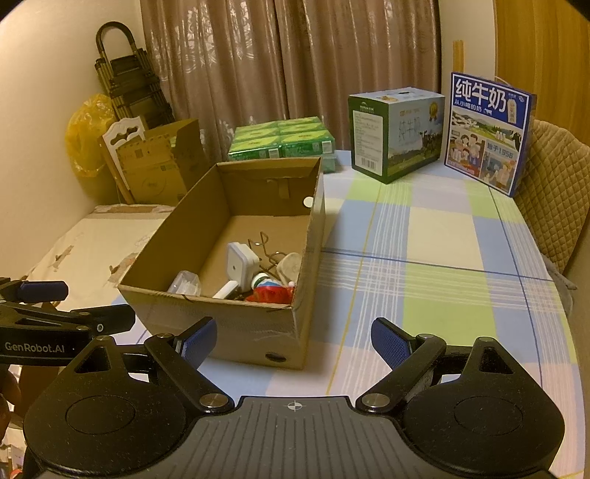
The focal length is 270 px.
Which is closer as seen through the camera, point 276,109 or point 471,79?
point 471,79

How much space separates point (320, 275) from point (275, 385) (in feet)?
0.64

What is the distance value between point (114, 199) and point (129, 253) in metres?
0.74

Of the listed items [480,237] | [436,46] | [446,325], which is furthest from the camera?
[436,46]

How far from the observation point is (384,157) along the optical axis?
1.923 feet

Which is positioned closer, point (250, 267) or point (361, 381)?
point (361, 381)

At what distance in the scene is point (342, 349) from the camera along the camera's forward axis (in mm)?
336

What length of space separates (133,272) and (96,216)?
1447 mm

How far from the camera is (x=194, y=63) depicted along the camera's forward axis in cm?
141.8

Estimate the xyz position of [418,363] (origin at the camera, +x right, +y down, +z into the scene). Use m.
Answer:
(0.036, 0.032, 0.071)

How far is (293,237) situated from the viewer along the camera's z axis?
0.52 metres

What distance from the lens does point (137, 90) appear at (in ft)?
4.71

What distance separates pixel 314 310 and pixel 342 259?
4.53 inches

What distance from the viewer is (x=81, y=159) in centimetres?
114.4

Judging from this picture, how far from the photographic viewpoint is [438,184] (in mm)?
612

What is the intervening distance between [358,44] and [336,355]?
59.43 inches

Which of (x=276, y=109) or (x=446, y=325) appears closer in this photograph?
(x=446, y=325)

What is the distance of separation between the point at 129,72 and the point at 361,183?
72.11 inches

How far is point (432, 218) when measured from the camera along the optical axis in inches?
20.26

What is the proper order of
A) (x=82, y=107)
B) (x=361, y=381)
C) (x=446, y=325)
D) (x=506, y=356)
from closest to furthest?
1. (x=506, y=356)
2. (x=361, y=381)
3. (x=446, y=325)
4. (x=82, y=107)

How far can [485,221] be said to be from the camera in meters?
0.49

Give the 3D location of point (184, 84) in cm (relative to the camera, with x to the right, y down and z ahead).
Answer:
(-77.7, -119.8, 155.0)

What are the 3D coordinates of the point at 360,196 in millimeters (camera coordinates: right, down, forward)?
(146, -133, 603)
